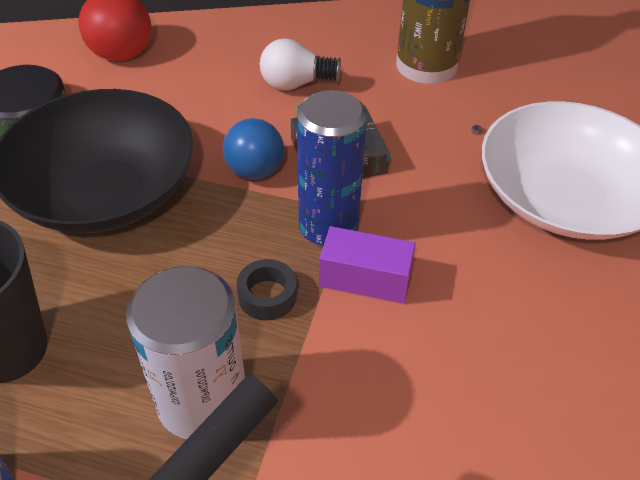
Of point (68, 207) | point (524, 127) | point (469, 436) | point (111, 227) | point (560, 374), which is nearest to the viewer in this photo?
point (469, 436)

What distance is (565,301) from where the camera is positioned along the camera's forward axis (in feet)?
1.955

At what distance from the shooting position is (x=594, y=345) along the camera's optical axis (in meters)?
0.568

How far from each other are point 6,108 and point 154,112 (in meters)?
0.143

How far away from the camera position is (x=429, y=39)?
2.441ft

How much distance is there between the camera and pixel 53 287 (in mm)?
599

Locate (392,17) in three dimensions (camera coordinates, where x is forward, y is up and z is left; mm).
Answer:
(869, 268, -87)

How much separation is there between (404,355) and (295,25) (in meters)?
0.463

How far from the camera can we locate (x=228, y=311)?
0.438 m

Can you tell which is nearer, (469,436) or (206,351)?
(206,351)

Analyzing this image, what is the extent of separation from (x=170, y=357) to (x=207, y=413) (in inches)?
2.92

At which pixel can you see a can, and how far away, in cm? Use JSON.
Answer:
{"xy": [186, 344], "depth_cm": 42.2}

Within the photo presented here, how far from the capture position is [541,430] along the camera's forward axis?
20.49 inches

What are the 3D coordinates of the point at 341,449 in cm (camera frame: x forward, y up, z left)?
(50.9, -14.8, -1.5)

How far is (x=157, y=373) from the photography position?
0.444 m

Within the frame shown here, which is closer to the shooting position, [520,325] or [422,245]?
[520,325]

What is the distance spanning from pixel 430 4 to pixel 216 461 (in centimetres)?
51.7

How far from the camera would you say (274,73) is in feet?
2.428
